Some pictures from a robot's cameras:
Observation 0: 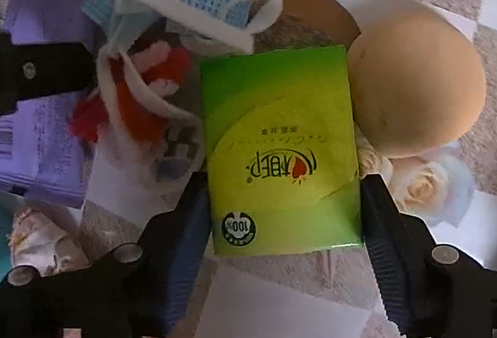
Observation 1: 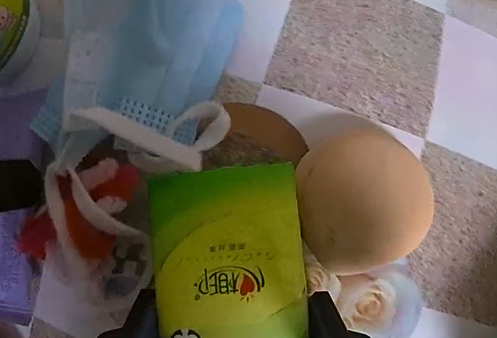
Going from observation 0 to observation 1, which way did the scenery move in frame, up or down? down
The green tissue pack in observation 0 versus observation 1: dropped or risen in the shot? risen
